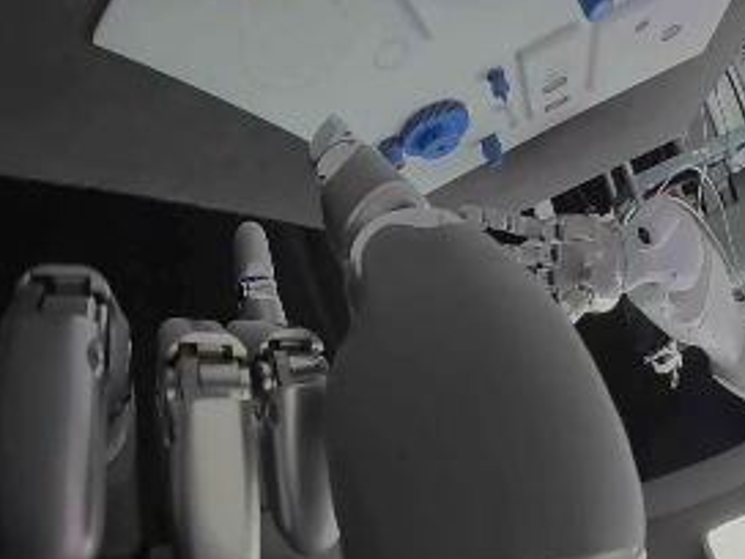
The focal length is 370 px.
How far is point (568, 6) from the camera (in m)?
0.192
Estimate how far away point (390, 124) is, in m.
0.283
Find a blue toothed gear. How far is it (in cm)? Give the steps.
Position in the image: (436, 127)
Opposite edges: (403, 147), (466, 115)
Size in the image = √((466 - 403)² + (147 - 115)²) = 71 px
Physical size ≈ 5.7 cm
Distance = focal length × physical size / size in the image = 370 × 5.7 / 71 = 29.7 cm
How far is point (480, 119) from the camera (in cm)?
31.3
